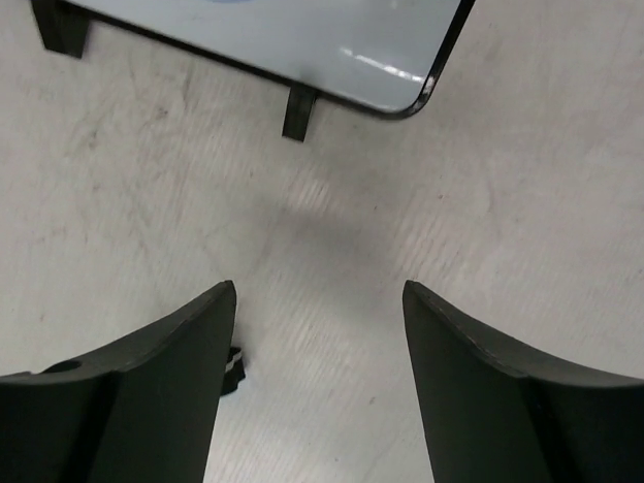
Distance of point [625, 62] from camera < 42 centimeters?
yes
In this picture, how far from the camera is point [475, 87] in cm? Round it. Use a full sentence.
The distance between the camera and point [475, 87] comes out to 24 centimeters.
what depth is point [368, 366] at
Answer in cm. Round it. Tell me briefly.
From the lens, point [368, 366] is about 26 centimeters away.
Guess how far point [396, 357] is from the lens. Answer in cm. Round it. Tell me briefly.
Point [396, 357] sits 26 centimeters from the camera.
